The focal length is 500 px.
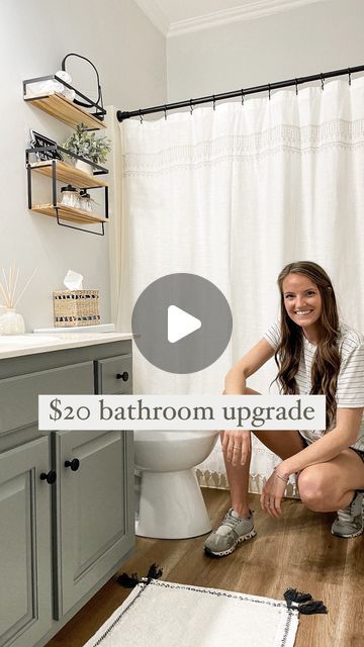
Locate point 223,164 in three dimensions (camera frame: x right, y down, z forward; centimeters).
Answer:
(19, -74, 234)

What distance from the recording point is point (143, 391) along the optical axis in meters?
2.49

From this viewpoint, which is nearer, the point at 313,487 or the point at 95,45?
the point at 313,487

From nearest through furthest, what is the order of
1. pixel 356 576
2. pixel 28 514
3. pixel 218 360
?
pixel 28 514 < pixel 356 576 < pixel 218 360

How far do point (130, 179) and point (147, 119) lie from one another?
62 cm

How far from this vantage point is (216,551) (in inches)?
71.9

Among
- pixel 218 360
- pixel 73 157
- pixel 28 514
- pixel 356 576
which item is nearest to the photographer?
pixel 28 514

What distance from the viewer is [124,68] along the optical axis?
2697 millimetres

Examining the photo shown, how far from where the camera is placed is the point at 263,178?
229 centimetres

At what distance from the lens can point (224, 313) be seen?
2381mm

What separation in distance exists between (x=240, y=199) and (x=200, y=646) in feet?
5.73

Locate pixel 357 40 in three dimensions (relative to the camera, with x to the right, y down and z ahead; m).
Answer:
(0.96, -1.55, 2.78)

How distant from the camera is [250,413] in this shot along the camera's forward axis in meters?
2.02

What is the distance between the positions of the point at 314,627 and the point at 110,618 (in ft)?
1.93

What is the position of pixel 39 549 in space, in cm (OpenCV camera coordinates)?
(-35, 56, 125)

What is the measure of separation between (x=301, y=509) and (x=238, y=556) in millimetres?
527

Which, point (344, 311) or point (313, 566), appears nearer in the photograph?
point (313, 566)

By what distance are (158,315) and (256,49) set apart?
68.5 inches

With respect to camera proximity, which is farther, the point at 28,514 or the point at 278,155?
the point at 278,155

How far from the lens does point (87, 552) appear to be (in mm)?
1448

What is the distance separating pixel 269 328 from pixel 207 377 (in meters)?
0.44

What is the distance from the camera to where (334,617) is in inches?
57.9

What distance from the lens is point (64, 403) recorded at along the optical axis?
4.35 ft
